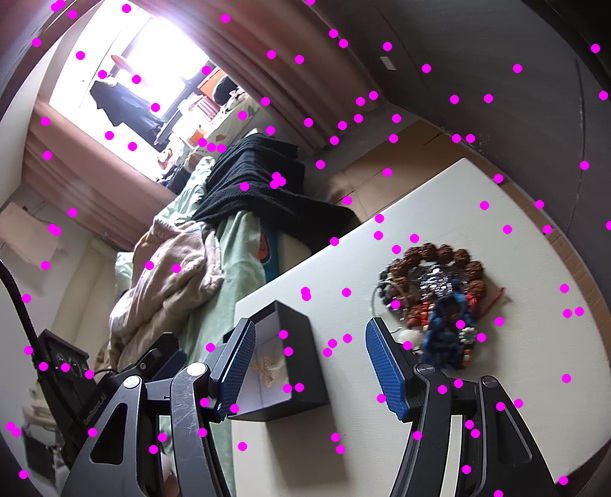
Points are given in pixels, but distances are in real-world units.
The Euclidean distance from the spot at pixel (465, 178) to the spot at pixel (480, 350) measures 7.4 in.
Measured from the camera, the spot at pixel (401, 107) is 44.1 in away.
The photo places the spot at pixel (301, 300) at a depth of 12.0 in.
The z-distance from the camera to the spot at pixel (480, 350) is 5.5 in.
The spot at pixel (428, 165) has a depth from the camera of 32.1 in.
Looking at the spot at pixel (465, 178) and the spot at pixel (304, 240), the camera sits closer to the spot at pixel (465, 178).
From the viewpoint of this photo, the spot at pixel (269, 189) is 29.3 in away.
